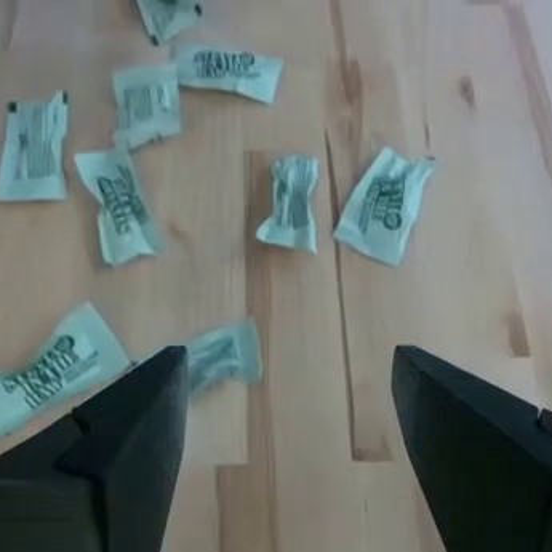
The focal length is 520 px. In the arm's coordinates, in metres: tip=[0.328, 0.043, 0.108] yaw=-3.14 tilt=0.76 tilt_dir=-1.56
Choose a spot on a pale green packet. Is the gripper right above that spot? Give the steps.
Pale green packet: pixel (29, 178)
Where the gripper would land: (279, 439)
Offset right in the picture ≈ -0.122 m
Offset up in the picture ≈ 0.122 m
Picture right, in the arm's axes = (cos(yaw), sin(yaw)) = (cos(-3.14), sin(-3.14)) = (-1.000, -0.002)
Picture up, in the arm's axes = (-sin(yaw), cos(yaw)) = (0.002, -1.000)
Move = offset right · picture right + offset up · picture up = -0.122 · (-1.000, -0.002) + 0.122 · (0.002, -1.000) = (0.122, -0.122) m
Target = tip + move = (0.328, 0.043) + (0.122, -0.122) = (0.450, -0.079) m
Length of the move = √(0.122² + (-0.122)²) = 0.173 m
Lined up (within 0.02 m)? 0.173 ≥ 0.02, so no
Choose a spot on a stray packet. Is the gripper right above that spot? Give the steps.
Stray packet: pixel (381, 207)
Where the gripper would land: (279, 439)
Offset right in the picture ≈ 0.051 m
Offset up in the picture ≈ 0.110 m
Picture right, in the arm's axes = (cos(yaw), sin(yaw)) = (cos(-3.14), sin(-3.14)) = (-1.000, -0.002)
Picture up, in the arm's axes = (-sin(yaw), cos(yaw)) = (0.002, -1.000)
Move = offset right · picture right + offset up · picture up = 0.051 · (-1.000, -0.002) + 0.110 · (0.002, -1.000) = (-0.051, -0.110) m
Target = tip + move = (0.328, 0.043) + (-0.051, -0.110) = (0.277, -0.067) m
Length of the move = √((-0.051)² + (-0.110)²) = 0.121 m
Lined up (within 0.02 m)? 0.121 ≥ 0.02, so no
